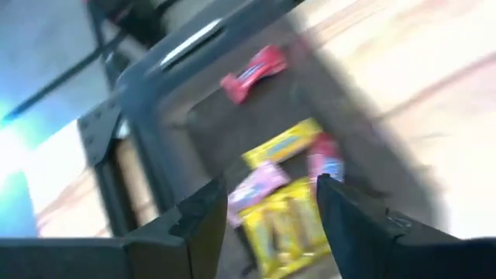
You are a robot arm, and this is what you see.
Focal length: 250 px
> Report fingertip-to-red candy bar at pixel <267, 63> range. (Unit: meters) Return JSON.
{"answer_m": 0.144}
